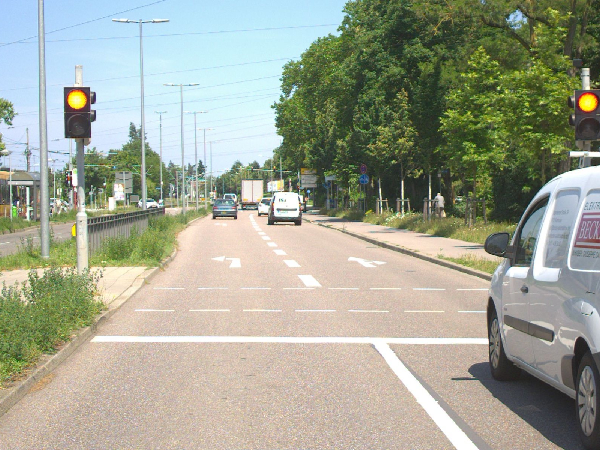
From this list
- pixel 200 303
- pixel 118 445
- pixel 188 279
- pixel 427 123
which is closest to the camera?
pixel 118 445

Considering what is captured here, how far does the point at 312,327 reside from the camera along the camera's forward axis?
14.9 m

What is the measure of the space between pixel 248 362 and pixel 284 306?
224 inches

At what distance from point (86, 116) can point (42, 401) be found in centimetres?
938

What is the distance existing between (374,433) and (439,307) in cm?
944

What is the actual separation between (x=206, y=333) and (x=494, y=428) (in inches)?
236

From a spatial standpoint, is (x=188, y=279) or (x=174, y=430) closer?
(x=174, y=430)

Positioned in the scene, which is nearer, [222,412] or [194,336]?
[222,412]

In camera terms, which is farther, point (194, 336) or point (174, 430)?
point (194, 336)

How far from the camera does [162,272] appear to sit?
23.5 metres

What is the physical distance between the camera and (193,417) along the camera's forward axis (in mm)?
8752

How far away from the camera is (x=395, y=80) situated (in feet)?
231

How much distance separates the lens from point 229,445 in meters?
7.95

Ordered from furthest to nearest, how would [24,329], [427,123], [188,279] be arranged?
[427,123], [188,279], [24,329]

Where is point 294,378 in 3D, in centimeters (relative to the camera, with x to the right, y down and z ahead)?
(-5, 128, 1078)

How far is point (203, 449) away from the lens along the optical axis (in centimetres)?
775

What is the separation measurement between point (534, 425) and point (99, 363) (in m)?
4.49

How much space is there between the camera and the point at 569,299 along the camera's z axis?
326 inches

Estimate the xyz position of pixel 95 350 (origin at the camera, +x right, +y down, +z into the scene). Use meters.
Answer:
(-2.02, 1.22, 12.63)

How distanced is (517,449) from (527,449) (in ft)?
0.19

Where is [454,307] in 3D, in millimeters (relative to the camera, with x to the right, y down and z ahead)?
(2131, 1132, 17723)

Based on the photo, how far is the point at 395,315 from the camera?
16.6 meters

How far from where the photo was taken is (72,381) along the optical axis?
10454 millimetres
